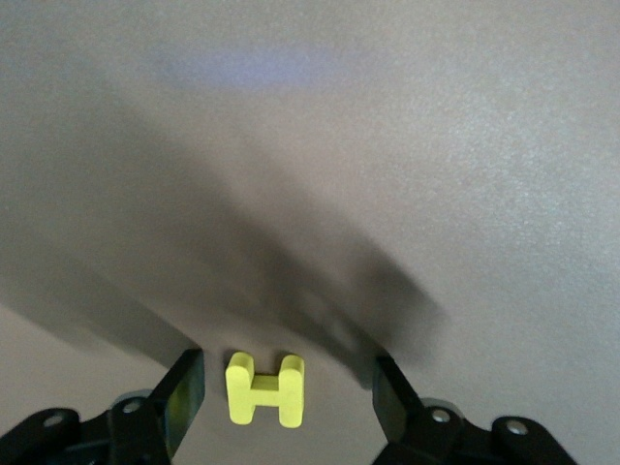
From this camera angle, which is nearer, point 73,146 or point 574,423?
point 73,146

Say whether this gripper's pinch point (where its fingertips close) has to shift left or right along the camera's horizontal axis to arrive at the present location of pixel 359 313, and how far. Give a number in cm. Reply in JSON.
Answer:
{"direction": "right", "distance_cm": 2.7}

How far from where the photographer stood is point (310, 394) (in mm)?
153

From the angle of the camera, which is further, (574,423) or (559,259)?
(574,423)

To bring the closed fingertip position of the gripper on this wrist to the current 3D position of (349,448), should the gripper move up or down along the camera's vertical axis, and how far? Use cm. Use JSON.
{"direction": "down", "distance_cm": 3.2}

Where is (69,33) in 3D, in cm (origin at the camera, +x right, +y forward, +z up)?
(-6.7, 10.2, 5.6)

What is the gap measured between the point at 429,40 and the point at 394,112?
0.066 ft

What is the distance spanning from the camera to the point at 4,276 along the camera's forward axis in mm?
136

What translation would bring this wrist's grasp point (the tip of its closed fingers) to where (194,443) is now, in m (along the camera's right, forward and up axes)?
(-0.044, 0.005, -0.032)

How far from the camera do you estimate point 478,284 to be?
0.13m

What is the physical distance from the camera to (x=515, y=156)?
110mm

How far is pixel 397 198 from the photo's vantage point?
0.12 metres

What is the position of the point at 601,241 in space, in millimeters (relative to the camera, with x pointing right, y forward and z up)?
(92, 119, -2)

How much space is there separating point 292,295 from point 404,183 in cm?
5.5

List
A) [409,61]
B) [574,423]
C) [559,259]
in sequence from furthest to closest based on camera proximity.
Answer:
1. [574,423]
2. [559,259]
3. [409,61]

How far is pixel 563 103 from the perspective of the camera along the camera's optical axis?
10.3 centimetres

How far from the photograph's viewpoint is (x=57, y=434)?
0.316ft

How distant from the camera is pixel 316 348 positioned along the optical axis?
0.14m

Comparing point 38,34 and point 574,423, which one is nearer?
point 38,34

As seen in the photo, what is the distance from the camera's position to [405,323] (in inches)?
5.35

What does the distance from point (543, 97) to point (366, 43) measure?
51mm

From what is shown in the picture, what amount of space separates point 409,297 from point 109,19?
12.3cm

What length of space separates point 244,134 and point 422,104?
0.05 metres

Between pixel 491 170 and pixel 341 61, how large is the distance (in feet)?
0.18

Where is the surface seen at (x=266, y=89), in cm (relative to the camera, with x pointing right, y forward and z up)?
(-1.3, 10.5, 4.1)

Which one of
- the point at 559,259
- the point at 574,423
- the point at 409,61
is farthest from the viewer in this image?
the point at 574,423

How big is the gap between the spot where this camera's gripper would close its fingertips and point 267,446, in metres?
0.03
